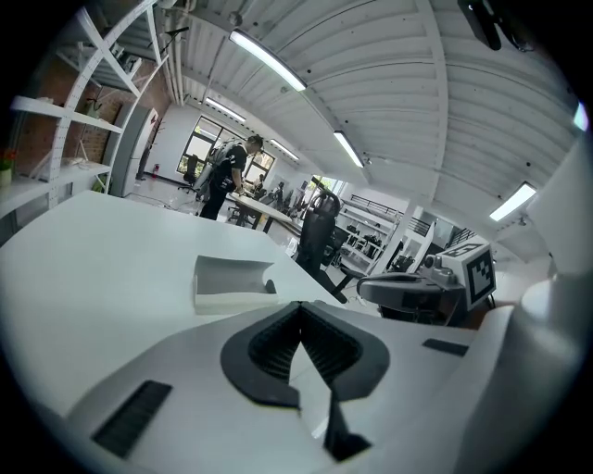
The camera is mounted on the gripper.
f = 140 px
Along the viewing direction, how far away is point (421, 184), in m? Depth: 2.723 metres.
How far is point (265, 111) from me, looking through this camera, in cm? The camera is 289.0 centimetres from point (265, 111).
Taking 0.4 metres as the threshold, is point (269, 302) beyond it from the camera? no
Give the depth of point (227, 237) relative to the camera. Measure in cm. Roughly 48.0 centimetres from the viewpoint.
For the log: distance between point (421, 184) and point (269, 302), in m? Close to 4.238 metres.
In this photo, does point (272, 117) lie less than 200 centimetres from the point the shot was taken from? no
